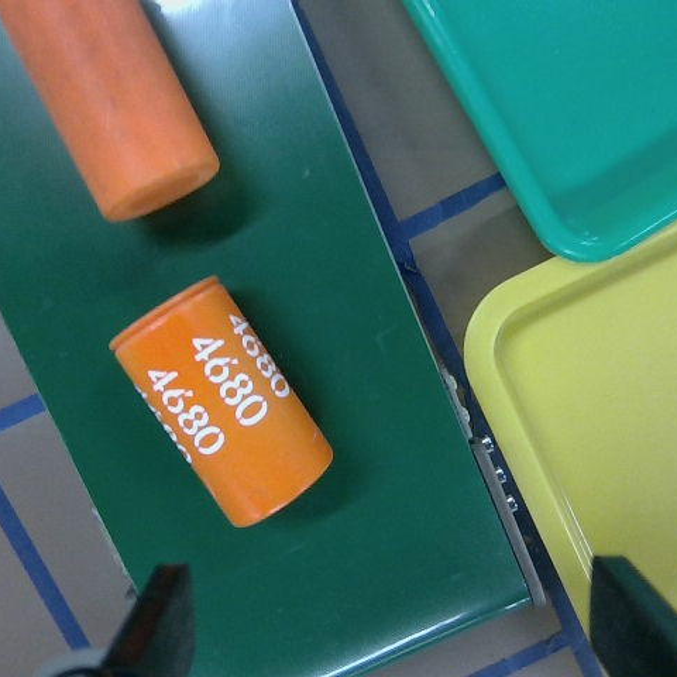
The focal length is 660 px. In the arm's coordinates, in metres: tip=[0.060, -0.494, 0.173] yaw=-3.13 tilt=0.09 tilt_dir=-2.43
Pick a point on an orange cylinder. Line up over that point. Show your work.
Orange cylinder: pixel (96, 62)
Where the gripper would land: (351, 467)
Error right in the picture ≈ -0.086 m
Error up in the picture ≈ 0.150 m
Picture right, in the arm's axes = (cos(yaw), sin(yaw)) = (cos(-3.13), sin(-3.13)) = (-1.000, -0.012)
Picture up, in the arm's axes = (-sin(yaw), cos(yaw)) = (0.012, -1.000)
Move = error right × picture right + error up × picture up = -0.086 × (-1.000, -0.012) + 0.150 × (0.012, -1.000) = (0.088, -0.149) m
New position = tip + move = (0.060, -0.494) + (0.088, -0.149) = (0.148, -0.643) m
Length of the move = √(0.088² + (-0.149)²) = 0.173 m
Lined up already (within 0.02 m)? 0.173 ≥ 0.02, so no
